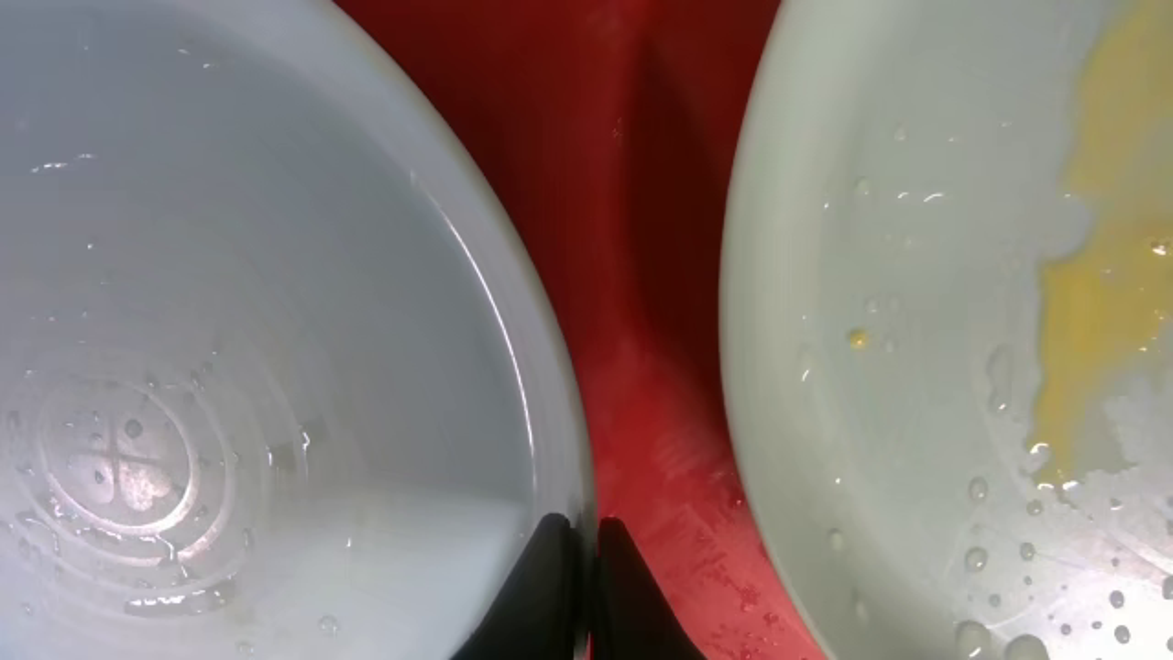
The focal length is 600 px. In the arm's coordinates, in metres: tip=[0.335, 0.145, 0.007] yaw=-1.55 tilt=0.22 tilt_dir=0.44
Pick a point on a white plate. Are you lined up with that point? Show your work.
White plate: at (295, 451)
Spot straight below the gripper: (586, 509)
Offset right in the image ≈ -0.053 m
Offset up in the image ≈ 0.008 m
Image right, in the arm's axes = (cos(yaw), sin(yaw)) = (cos(-1.55), sin(-1.55)) = (0.021, -1.000)
Image up, in the arm's axes = (-sin(yaw), cos(yaw)) = (1.000, 0.021)
Move = offset right × image right + offset up × image up = -0.053 × (0.021, -1.000) + 0.008 × (1.000, 0.021) = (0.007, 0.053) m
Goal = tip + move = (0.335, 0.145) + (0.007, 0.053) = (0.342, 0.198) m
Length of the move = √(0.007² + 0.053²) = 0.053 m
Lined up (within 0.02 m)? 0.053 ≥ 0.02, so no
